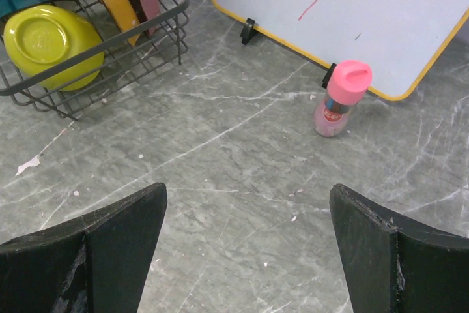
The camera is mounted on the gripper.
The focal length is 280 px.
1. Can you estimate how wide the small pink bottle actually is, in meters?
0.038 m
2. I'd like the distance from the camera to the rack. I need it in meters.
0.440 m
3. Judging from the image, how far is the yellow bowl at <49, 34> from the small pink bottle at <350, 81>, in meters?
0.372 m
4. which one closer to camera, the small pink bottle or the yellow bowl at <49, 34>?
The small pink bottle
